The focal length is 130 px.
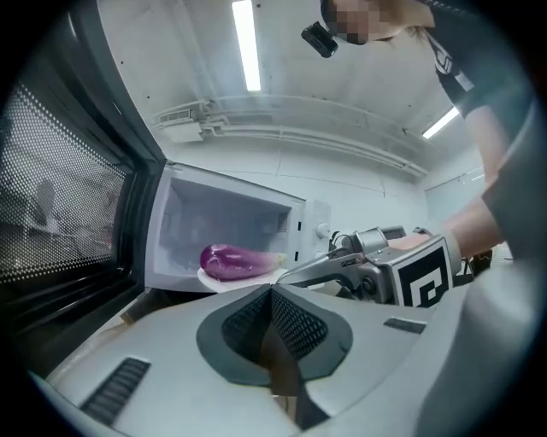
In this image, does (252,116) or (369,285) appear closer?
(369,285)

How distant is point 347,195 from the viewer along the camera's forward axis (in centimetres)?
232.3

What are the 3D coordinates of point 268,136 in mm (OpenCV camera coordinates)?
(-95, -1518, 2167)

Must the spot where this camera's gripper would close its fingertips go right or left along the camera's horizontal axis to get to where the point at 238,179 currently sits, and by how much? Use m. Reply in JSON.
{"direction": "left", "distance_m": 0.081}

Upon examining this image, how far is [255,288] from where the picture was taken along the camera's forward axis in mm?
96

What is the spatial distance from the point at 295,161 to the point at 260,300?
2.706 meters

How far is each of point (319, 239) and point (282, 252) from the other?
0.328 ft

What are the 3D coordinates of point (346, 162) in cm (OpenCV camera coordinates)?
(157.0, -121.0, 245.1)

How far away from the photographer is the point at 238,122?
229.6 cm

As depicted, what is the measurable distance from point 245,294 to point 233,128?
2.746 m

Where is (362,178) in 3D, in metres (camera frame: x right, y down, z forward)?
(1.904, -0.851, 2.387)

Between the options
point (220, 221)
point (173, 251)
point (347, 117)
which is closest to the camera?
point (173, 251)

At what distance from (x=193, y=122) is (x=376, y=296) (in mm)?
3215

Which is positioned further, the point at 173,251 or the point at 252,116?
the point at 252,116

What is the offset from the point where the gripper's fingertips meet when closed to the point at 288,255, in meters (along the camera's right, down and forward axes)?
(0.028, 0.038, 0.199)

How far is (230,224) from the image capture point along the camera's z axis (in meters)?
0.494

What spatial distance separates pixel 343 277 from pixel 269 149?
2.836 metres

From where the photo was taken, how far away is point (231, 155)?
8.295 feet

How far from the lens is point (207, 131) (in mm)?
2275

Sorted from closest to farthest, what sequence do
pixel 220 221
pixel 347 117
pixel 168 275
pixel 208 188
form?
1. pixel 168 275
2. pixel 208 188
3. pixel 220 221
4. pixel 347 117

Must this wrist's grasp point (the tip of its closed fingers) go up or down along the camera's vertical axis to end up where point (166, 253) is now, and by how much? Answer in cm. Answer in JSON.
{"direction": "down", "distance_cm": 3.3}

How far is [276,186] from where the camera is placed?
2.383 m

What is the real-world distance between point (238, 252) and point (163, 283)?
165mm

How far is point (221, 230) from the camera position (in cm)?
47.6

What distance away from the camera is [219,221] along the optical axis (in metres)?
0.474

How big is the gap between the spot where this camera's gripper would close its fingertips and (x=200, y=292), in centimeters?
19.7

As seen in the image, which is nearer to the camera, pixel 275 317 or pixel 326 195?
pixel 275 317
